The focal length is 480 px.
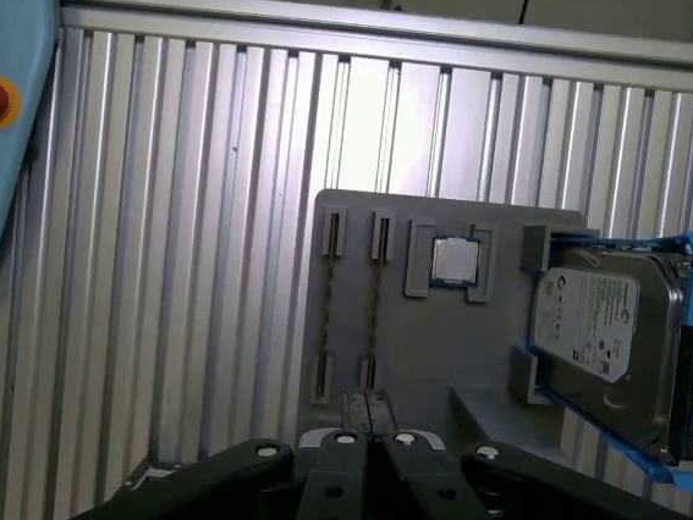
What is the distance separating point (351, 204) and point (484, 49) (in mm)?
157

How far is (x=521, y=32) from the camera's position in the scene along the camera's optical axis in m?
0.367

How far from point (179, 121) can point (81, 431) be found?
10.23 inches

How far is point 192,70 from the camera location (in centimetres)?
36.8

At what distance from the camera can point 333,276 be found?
366 mm

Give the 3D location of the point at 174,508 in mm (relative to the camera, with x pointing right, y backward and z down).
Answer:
(-31, -85, 44)

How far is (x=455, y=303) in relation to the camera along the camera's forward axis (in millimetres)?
371

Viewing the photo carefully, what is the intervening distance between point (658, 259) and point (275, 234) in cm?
24.8

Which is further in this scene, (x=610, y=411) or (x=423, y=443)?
(x=610, y=411)

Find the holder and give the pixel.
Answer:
[427, 359]

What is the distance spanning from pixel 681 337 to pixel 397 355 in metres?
0.189

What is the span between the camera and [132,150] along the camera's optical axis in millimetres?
368

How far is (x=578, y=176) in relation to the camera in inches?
14.82

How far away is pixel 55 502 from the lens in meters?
0.379

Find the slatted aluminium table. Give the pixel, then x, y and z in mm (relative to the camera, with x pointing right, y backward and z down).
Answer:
[181, 260], at (-128, -371, 0)

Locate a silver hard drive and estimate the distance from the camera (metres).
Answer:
(604, 338), 0.277 metres

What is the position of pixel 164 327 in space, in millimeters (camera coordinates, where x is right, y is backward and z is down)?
(-143, -374, 53)

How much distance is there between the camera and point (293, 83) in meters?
0.368

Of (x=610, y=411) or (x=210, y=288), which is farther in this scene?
(x=210, y=288)

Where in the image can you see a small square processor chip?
[454, 260]

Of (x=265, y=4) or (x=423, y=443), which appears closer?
(x=423, y=443)
